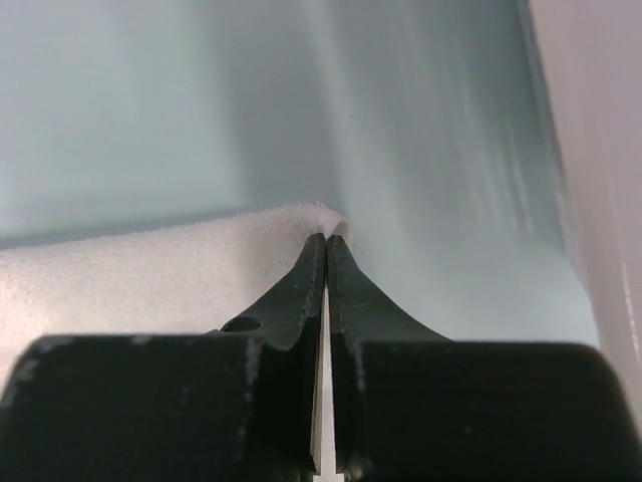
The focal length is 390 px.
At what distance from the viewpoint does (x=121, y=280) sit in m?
0.170

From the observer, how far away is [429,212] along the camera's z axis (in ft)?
0.567

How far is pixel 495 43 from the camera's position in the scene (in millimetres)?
161

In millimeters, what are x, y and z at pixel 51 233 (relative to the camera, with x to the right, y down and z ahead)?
(-134, 3, 178)

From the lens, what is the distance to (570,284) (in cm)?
17.7

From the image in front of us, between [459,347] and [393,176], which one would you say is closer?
[459,347]

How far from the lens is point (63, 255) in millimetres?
169

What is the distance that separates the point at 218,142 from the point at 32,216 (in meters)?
0.099

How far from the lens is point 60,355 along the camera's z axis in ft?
0.106

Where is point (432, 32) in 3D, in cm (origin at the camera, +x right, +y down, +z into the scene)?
(4.5, -8.4, 16.1)

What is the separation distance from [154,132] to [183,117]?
1.5cm

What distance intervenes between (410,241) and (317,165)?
0.182ft

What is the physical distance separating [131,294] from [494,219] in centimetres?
17.0

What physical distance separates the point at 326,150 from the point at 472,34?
7.9cm

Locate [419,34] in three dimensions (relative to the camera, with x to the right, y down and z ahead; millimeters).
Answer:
(39, -83, 161)

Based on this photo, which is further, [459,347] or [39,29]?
[39,29]

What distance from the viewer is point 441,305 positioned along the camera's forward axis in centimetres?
18.0

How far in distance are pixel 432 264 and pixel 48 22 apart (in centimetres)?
20.3

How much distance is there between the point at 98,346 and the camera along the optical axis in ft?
0.108

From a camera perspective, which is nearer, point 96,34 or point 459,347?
point 459,347

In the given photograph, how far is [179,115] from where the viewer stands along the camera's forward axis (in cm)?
16.9
